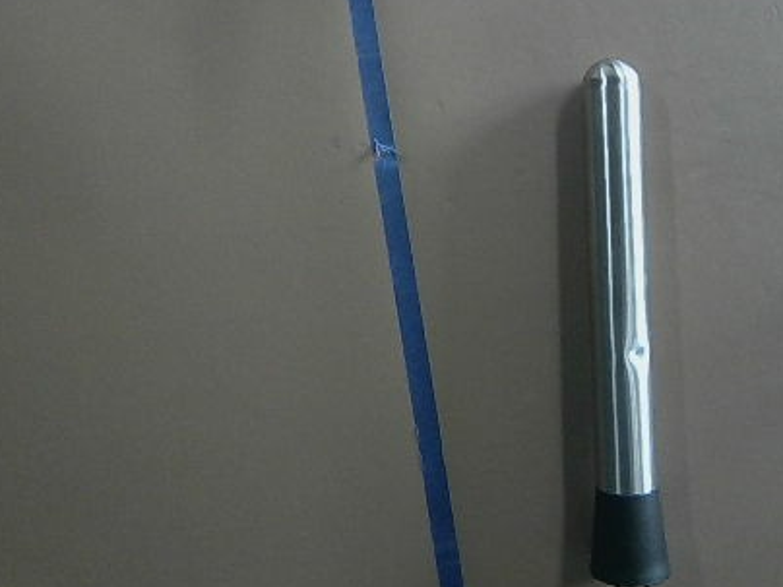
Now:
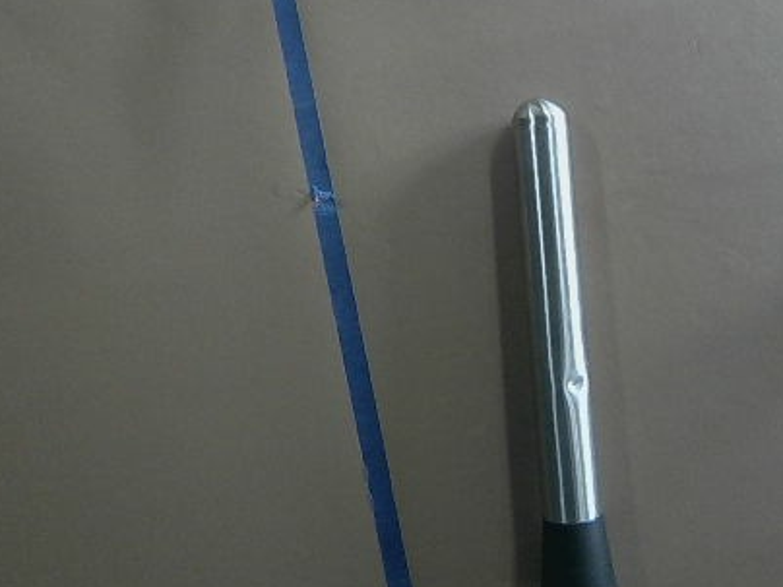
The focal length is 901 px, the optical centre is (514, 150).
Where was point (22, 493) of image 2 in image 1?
[70, 435]
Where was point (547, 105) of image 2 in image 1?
[620, 66]
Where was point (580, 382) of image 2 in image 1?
[641, 352]
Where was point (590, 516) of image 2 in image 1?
[645, 488]
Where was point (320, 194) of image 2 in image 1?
[381, 148]
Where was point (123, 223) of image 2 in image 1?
[180, 168]
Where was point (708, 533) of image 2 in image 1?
[763, 513]
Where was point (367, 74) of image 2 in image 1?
[434, 26]
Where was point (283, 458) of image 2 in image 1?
[334, 414]
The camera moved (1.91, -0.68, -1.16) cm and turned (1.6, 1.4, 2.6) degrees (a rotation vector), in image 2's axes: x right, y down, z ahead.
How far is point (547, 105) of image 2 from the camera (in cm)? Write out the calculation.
Same point in image 1: (620, 66)
Lens distortion: small
Without the rotation = (620, 66) rotated by (-1.6, -1.4, -2.6) degrees = (594, 87)
Disparity in x = 594 - 547 = 47 px
Pixels from centre = 594 - 514 = 80 px
Depth = (focal length * move right - pixels from centre * move ahead) / disparity = (901 * 1.91 - 80 * (-1.16)) / 47 = (1720.91 - (-92.8)) / 47 = 1813.71 / 47 = 38.6 cm
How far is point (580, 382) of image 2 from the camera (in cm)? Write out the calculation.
Same point in image 1: (641, 352)
Lens distortion: small
Without the rotation = (641, 352) rotated by (-1.6, -1.4, -2.6) degrees = (629, 372)
Disparity in x = 629 - 580 = 49 px
Pixels from centre = 629 - 514 = 115 px
Depth = (focal length * move right - pixels from centre * move ahead) / disparity = (901 * 1.91 - 115 * (-1.16)) / 49 = (1720.91 - (-133.4)) / 49 = 1854.31 / 49 = 37.8 cm
